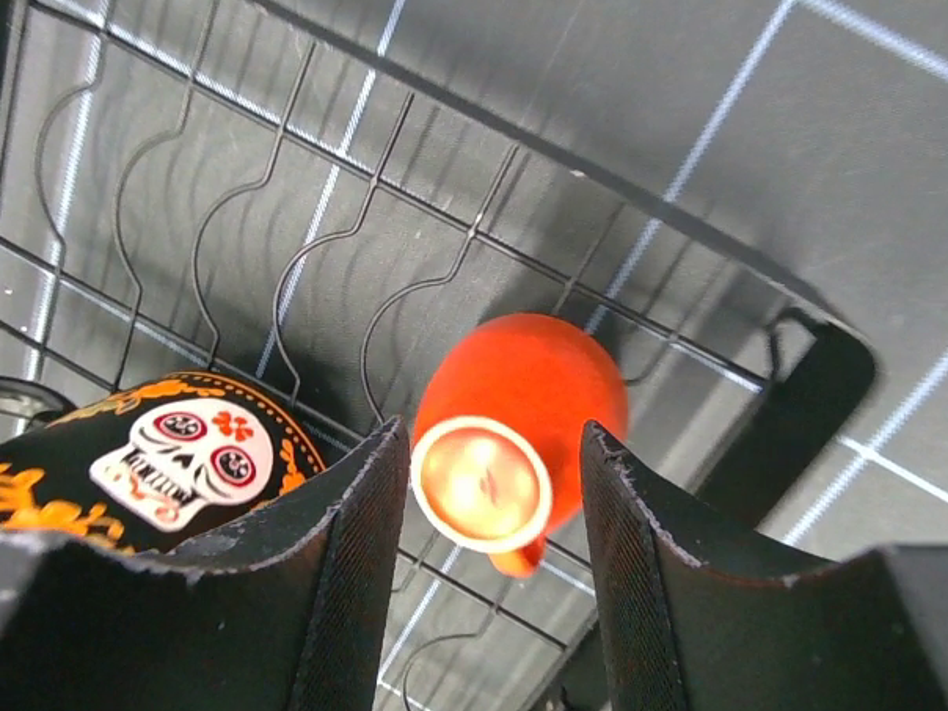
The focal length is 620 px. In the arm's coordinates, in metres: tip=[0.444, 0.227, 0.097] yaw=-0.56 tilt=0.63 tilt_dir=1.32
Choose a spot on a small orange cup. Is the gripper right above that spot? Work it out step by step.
Small orange cup: pixel (534, 382)
Spot straight below the gripper: (494, 430)
Gap right in the picture ≈ 0.007 m
Gap up in the picture ≈ 0.008 m
Picture right, in the arm's axes = (cos(yaw), sin(yaw)) = (cos(-0.56), sin(-0.56)) = (0.847, -0.531)
Picture up, in the arm's axes = (-sin(yaw), cos(yaw)) = (0.531, 0.847)
Move = gap right × picture right + gap up × picture up = 0.007 × (0.847, -0.531) + 0.008 × (0.531, 0.847) = (0.010, 0.003) m
Goal = tip + move = (0.444, 0.227) + (0.010, 0.003) = (0.454, 0.230) m
Distance to move = √(0.010² + 0.003²) = 0.010 m
Lined up (within 0.02 m)? 0.010 < 0.02, so yes
